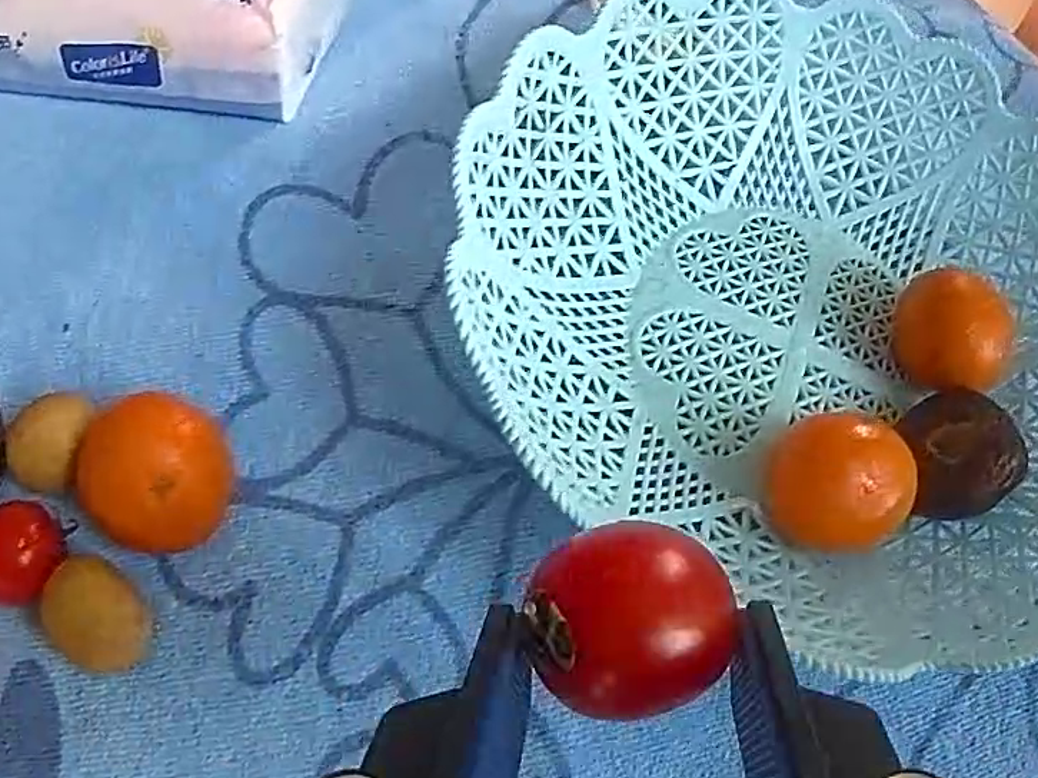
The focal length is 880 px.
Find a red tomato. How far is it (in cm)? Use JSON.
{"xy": [634, 612], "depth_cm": 11.4}
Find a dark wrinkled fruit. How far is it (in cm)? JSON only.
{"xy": [967, 445], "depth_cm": 23.2}
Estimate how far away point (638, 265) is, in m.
0.264
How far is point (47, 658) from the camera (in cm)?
17.7
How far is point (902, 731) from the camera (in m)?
0.219
